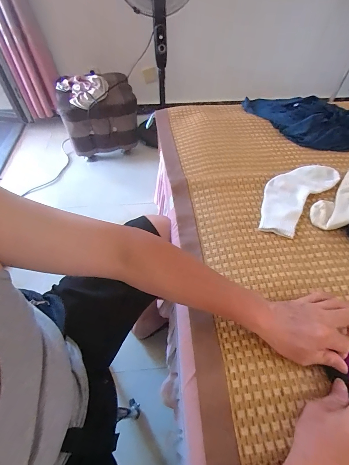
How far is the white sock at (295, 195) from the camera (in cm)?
59.4
